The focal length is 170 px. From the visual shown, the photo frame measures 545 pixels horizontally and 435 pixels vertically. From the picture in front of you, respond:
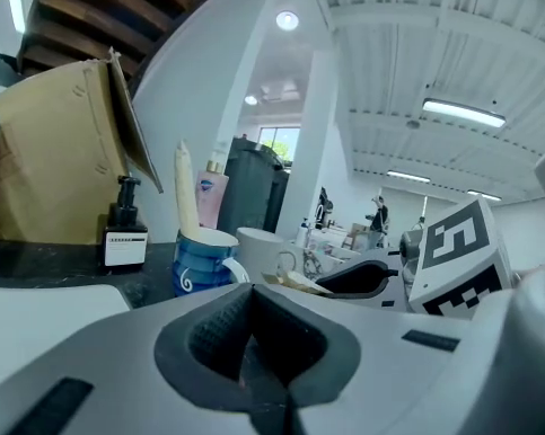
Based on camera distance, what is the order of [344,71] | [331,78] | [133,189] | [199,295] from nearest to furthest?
1. [199,295]
2. [133,189]
3. [331,78]
4. [344,71]

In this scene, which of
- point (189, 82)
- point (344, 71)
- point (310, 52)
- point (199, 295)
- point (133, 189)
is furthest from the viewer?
point (344, 71)

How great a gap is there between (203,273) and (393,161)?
16.152 feet

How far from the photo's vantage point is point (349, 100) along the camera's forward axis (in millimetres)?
2421

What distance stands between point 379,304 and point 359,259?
75mm

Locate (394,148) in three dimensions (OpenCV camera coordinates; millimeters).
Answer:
(2840, -1506, 3361)

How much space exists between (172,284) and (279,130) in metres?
3.54

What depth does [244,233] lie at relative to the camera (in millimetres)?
262

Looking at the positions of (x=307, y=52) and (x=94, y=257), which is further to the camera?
(x=307, y=52)

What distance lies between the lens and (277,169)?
134.5 cm

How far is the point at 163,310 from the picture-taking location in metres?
0.06

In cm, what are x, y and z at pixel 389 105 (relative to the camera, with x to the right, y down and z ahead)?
(197.0, -174.5, 218.5)

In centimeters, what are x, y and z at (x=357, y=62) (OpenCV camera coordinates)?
(113.0, -187.6, 154.4)

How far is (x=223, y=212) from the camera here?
954 millimetres

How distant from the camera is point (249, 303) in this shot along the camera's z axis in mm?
102

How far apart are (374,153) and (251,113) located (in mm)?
3141

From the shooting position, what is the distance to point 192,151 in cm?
70.1

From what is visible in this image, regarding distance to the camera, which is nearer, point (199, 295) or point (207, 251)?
point (199, 295)

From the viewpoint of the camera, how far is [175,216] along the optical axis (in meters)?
0.73

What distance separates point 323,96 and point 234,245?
163.8cm

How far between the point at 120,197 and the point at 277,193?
1.36m

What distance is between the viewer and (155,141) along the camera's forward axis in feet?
2.97

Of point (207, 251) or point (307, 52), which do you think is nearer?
point (207, 251)
